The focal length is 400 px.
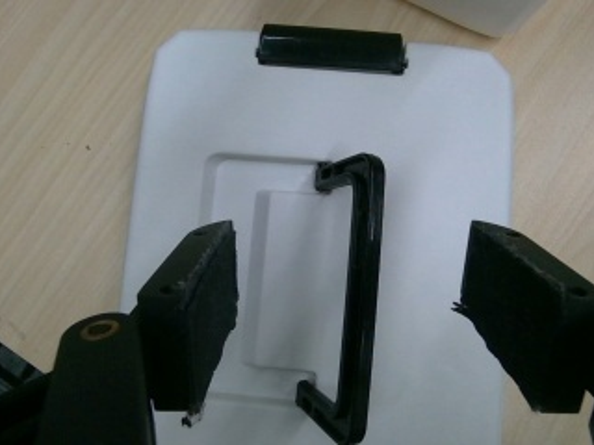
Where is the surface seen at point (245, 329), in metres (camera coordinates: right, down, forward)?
(-0.023, 0.049, 0.185)

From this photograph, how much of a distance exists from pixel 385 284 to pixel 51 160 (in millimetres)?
189

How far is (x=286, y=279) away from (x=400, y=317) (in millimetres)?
54

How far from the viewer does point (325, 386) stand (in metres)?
0.18

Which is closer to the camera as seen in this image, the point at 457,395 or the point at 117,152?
the point at 457,395

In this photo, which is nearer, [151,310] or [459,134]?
[151,310]

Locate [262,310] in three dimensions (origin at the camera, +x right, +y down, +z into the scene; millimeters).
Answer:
(-15, 40, 185)

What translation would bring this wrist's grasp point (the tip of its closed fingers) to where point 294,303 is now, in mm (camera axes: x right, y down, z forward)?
(-16, 29, 71)

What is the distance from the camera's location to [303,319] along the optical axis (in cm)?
18.3

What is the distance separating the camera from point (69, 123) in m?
0.23

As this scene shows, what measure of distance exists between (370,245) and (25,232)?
191 millimetres

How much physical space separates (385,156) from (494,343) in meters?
0.12

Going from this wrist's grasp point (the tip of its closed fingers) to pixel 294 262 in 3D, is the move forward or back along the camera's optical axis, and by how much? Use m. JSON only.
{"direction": "forward", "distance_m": 0.072}

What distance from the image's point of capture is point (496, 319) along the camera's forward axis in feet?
0.28

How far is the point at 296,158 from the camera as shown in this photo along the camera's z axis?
0.617 feet

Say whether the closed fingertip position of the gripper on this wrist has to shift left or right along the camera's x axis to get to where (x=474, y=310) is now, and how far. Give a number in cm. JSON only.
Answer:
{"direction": "right", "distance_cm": 2.8}

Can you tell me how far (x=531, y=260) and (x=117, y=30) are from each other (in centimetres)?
23.8

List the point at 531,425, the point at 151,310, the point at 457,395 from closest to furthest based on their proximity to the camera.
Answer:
the point at 151,310 < the point at 457,395 < the point at 531,425

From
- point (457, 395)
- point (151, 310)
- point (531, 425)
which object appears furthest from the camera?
point (531, 425)

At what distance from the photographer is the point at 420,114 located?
186 mm

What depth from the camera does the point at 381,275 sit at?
18.2cm

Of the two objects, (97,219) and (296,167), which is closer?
(296,167)

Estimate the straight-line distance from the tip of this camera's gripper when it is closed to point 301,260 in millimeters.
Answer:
74

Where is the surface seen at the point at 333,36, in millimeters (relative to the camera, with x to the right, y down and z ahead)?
(17, -88, 188)

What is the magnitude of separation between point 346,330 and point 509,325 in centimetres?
6.7

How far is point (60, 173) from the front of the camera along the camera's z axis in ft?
0.73

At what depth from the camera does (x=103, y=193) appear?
22.1 centimetres
